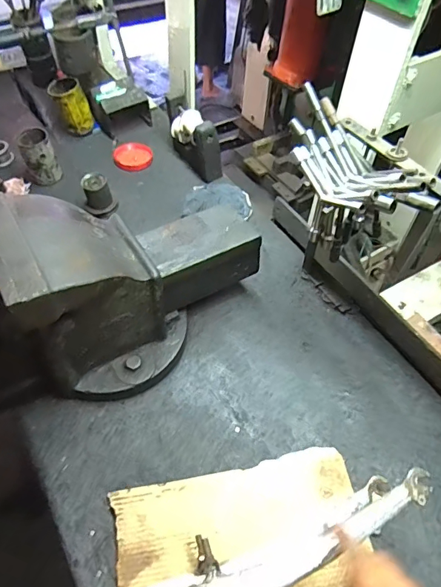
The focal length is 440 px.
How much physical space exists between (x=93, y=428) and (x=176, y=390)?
136 mm

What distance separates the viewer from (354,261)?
117.7 centimetres

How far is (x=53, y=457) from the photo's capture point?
62.2cm

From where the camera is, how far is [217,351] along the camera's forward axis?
748 mm

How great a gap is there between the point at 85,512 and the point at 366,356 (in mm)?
497

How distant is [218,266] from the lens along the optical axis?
70.7cm

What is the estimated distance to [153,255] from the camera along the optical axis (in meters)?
0.669

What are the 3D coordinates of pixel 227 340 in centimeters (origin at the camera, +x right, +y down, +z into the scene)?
(1.2, 8.1, 76.2)

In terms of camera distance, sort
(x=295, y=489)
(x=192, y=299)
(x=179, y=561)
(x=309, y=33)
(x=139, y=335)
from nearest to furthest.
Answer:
(x=179, y=561) → (x=295, y=489) → (x=139, y=335) → (x=192, y=299) → (x=309, y=33)

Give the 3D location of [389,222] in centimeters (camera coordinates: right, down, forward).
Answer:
(48.1, -20.2, 124.8)

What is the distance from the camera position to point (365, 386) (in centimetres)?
71.6

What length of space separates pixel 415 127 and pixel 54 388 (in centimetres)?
97.9

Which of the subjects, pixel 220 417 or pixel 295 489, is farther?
pixel 220 417

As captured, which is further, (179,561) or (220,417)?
(220,417)

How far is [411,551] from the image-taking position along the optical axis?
0.562m

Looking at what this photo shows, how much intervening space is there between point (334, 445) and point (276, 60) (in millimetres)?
901

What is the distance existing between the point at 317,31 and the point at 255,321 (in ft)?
2.245

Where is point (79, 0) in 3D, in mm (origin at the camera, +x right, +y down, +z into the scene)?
(-342, -707, 1060)

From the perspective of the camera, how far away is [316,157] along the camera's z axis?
0.571 metres

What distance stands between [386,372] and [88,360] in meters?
0.484

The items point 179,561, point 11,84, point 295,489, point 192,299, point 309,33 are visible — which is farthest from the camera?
point 11,84

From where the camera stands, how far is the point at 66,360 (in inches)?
23.63
